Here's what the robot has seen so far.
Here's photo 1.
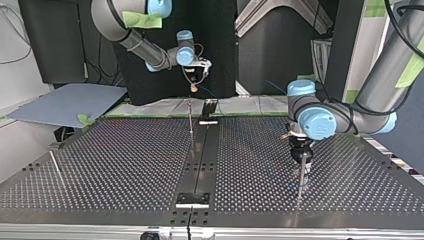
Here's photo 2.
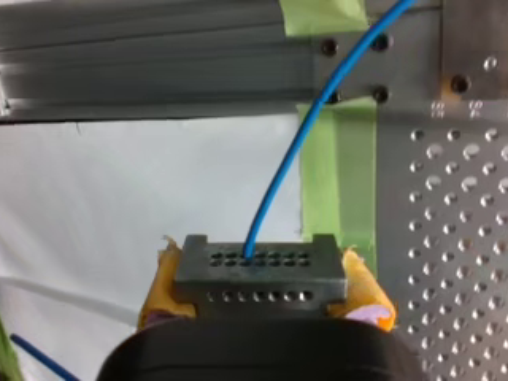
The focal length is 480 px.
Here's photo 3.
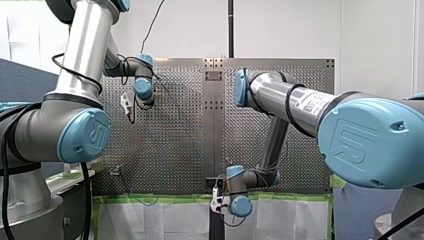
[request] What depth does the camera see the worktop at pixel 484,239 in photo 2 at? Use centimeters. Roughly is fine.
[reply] Around 29 centimetres
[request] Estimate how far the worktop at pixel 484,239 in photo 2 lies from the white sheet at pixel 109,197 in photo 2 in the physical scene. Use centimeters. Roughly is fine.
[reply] Around 29 centimetres
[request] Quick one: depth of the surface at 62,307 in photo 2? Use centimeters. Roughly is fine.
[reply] Around 49 centimetres
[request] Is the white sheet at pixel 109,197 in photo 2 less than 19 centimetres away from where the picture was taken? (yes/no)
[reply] No
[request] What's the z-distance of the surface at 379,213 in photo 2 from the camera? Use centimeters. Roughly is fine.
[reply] Around 31 centimetres
